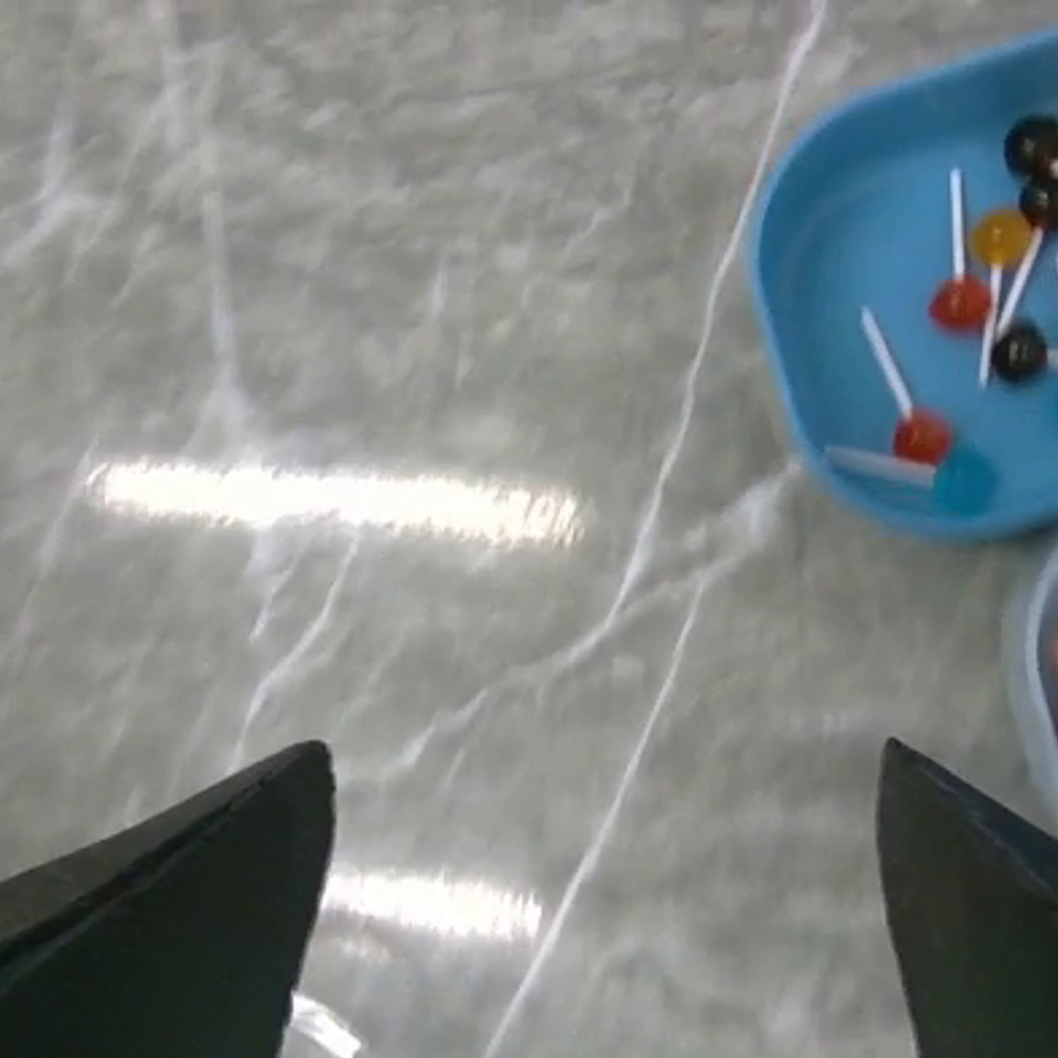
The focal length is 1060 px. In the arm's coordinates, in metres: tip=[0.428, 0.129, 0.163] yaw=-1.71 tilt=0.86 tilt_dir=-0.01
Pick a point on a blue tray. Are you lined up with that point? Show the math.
Blue tray: pixel (852, 230)
Going straight down, the gripper lands at: (698, 696)
Error right in the image ~ 0.040 m
Error up in the image ~ 0.121 m
Image right, in the arm's axes = (cos(yaw), sin(yaw)) = (cos(-1.71), sin(-1.71)) = (-0.139, -0.990)
Image up, in the arm's axes = (-sin(yaw), cos(yaw)) = (0.990, -0.139)
Move = error right * image right + error up * image up = 0.040 * (-0.139, -0.990) + 0.121 * (0.990, -0.139) = (0.114, -0.056) m
Target = tip + move = (0.428, 0.129) + (0.114, -0.056) = (0.542, 0.073) m
Length of the move = sqrt(0.114**2 + (-0.056)**2) = 0.127 m
Lined up (within 0.02 m)? 0.127 >= 0.02, so no
